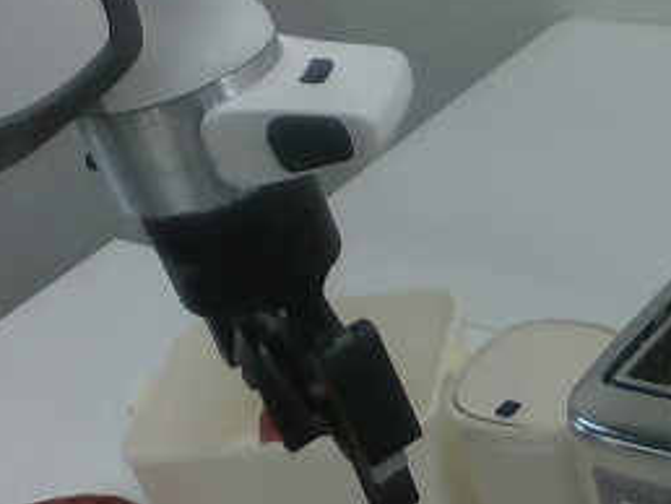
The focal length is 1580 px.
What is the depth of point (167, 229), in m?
0.645
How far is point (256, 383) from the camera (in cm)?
74.7
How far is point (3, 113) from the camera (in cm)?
53.5
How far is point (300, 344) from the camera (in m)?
0.660
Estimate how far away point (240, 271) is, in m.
0.641
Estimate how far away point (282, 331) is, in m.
0.666
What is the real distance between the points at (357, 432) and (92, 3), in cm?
20.3
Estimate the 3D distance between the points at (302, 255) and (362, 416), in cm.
7.1
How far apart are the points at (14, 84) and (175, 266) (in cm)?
13.2
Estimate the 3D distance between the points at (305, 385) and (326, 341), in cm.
3.5
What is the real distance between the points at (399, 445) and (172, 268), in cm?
11.9
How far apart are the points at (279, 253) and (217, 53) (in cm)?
8.8
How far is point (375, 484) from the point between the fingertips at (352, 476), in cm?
5.6
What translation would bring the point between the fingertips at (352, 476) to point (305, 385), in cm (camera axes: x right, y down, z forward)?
-1.3, -4.6, -6.6
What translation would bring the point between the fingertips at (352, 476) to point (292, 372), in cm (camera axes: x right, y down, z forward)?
-1.9, -5.1, -6.6
